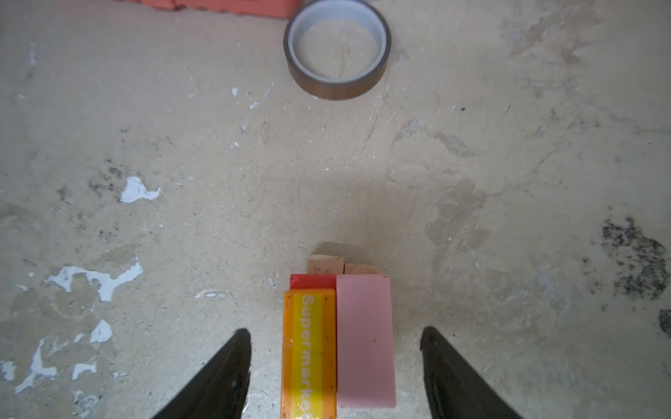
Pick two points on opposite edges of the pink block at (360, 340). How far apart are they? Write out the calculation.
Actual size ≈ 2.9 cm
Edge pixels: (337, 341), (393, 340)
Size in the image = √((393 − 337)² + (341 − 340)²) = 56 px
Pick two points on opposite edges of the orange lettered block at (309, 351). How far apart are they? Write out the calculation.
Actual size ≈ 2.7 cm
Edge pixels: (282, 351), (335, 351)
Size in the image = 335 − 282 = 53 px
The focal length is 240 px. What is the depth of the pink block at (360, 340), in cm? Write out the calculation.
Distance = focal length × actual size ÷ size in the image = 240 × 2.9 ÷ 56 = 12.4 cm
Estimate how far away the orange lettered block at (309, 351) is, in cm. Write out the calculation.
Distance = focal length × actual size ÷ size in the image = 240 × 2.7 ÷ 53 = 12.2 cm
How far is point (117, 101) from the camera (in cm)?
20.6
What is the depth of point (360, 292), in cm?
12.8
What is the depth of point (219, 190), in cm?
18.8
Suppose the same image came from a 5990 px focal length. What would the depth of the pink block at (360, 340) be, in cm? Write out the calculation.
Distance = focal length × actual size ÷ size in the image = 5990 × 2.9 ÷ 56 = 310.2 cm
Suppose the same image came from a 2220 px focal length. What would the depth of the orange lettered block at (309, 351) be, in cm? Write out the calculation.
Distance = focal length × actual size ÷ size in the image = 2220 × 2.7 ÷ 53 = 113.1 cm
